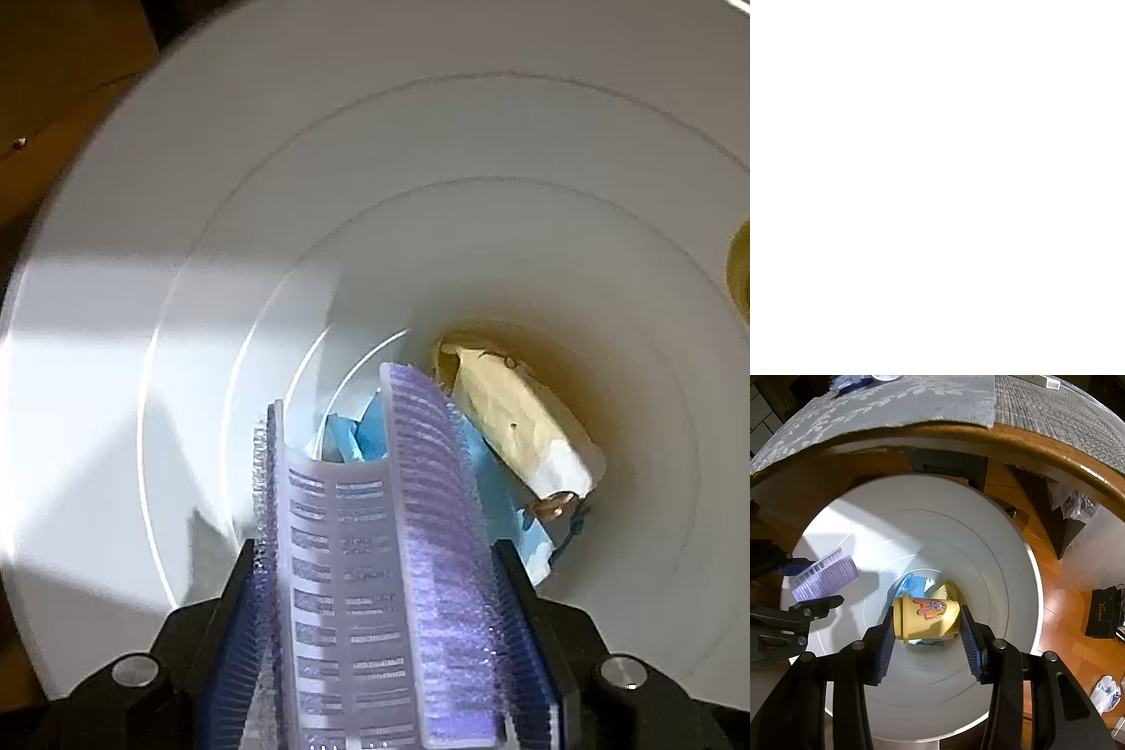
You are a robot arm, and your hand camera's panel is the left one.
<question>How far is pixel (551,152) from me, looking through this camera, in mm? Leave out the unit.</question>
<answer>222</answer>
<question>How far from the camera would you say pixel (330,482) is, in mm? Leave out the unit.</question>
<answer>103</answer>
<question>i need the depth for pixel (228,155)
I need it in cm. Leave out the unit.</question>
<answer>16.4</answer>
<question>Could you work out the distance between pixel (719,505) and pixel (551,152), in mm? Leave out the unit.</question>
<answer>172</answer>
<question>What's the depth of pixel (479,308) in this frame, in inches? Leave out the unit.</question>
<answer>12.7</answer>
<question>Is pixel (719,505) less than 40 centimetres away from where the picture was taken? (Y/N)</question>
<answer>Y</answer>
